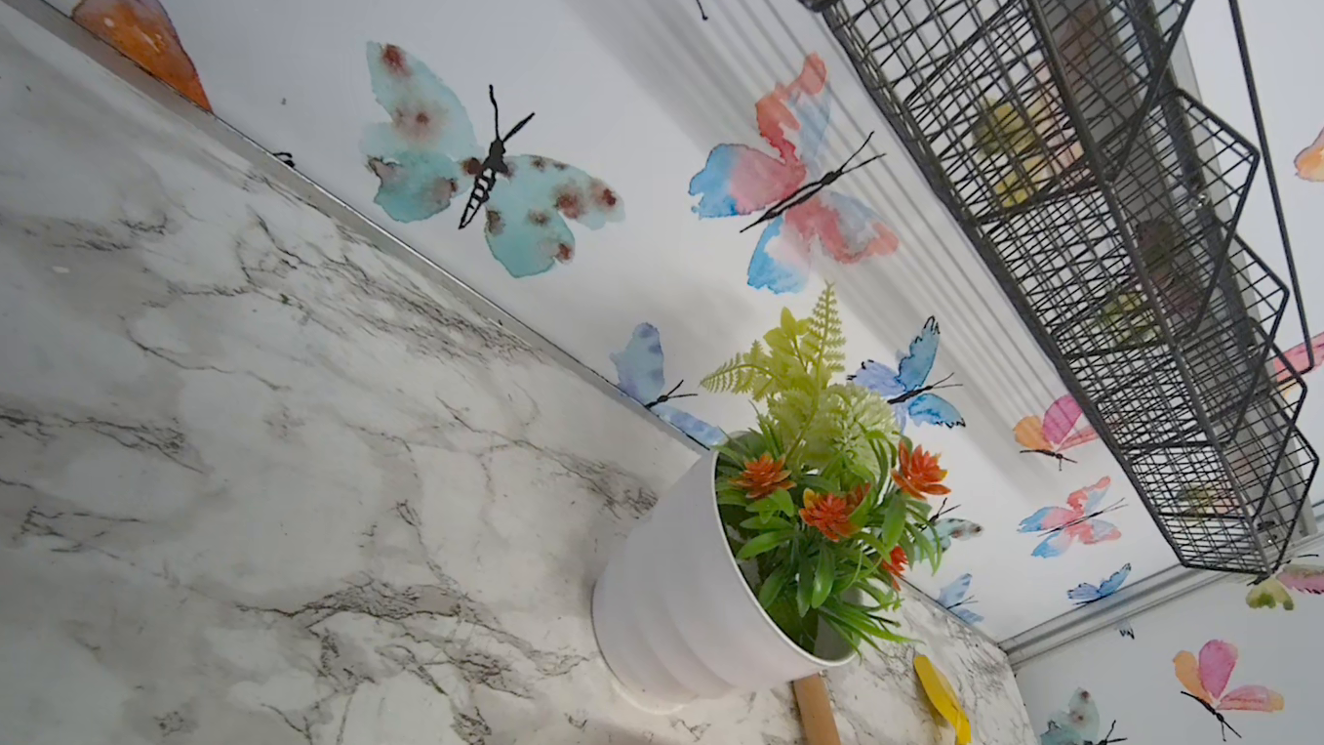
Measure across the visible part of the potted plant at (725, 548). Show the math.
Physical span: about 19.5 cm
Edges: (595, 629), (903, 439)
Span in the image = sqrt((903 - 595)^2 + (629 - 439)^2) = 362 px
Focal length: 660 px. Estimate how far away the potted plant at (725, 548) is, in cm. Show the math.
Distance = focal length * physical span / span in the image = 660 * 19.5 / 362 = 35.6 cm
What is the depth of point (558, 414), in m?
0.440
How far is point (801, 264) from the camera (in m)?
0.486
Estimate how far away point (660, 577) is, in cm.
33.2
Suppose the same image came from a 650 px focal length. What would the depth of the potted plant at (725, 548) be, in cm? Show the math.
Distance = focal length * physical span / span in the image = 650 * 19.5 / 362 = 35.0 cm
